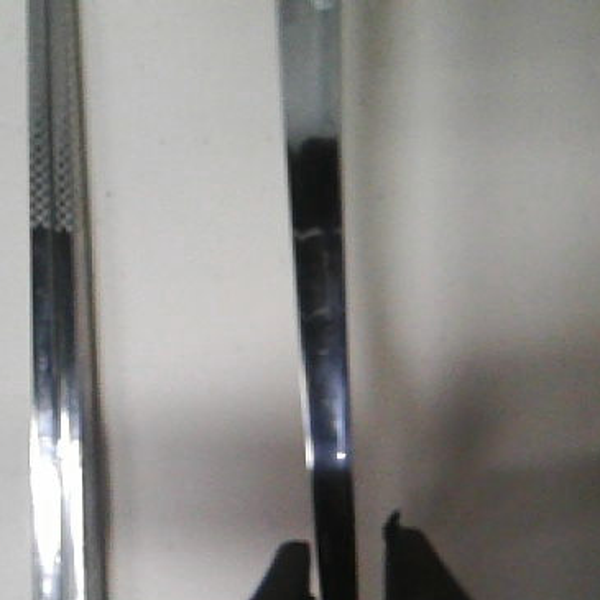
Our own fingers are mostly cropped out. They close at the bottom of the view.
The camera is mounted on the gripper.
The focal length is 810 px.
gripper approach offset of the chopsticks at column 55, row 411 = 3 centimetres.
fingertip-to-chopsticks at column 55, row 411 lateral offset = 5 centimetres to the left.
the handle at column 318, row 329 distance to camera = 10 centimetres.
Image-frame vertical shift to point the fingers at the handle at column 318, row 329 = Up.
